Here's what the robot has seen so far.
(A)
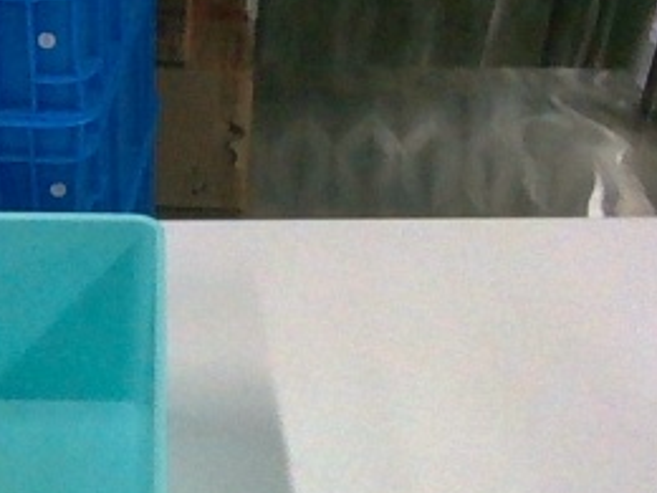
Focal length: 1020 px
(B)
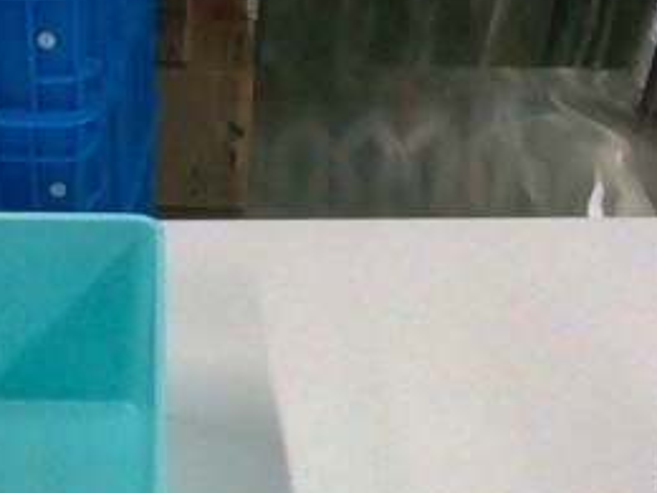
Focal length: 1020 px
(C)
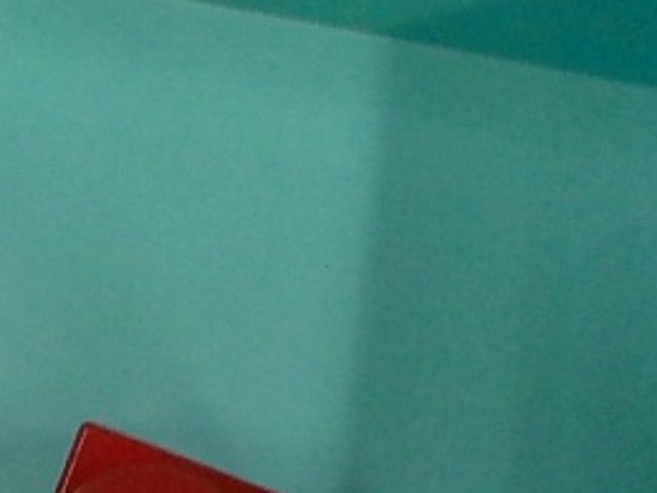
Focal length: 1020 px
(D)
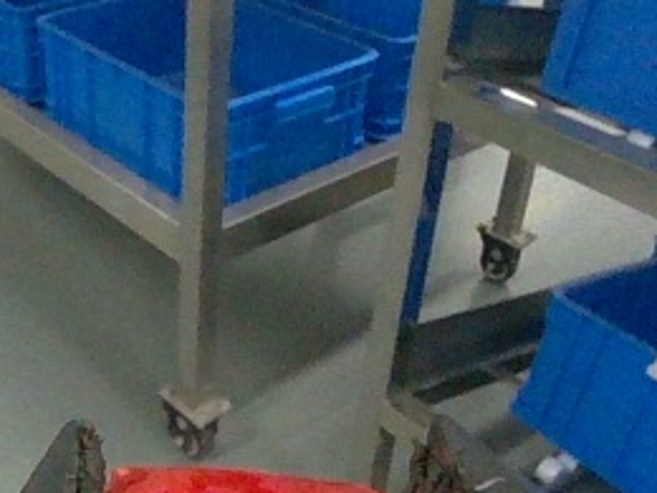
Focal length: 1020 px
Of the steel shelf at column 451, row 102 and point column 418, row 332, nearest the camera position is the steel shelf at column 451, row 102.
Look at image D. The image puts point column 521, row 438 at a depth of 155.1 centimetres.
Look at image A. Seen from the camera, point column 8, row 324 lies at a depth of 44.3 centimetres.
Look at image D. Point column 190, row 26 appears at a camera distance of 116.0 centimetres.
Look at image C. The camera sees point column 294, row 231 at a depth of 18.7 centimetres.
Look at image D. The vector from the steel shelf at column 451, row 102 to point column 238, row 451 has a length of 72.4 centimetres.
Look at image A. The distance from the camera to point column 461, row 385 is 52.7 centimetres.
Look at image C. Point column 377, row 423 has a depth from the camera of 18.2 centimetres.
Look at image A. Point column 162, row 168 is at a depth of 109.9 centimetres.
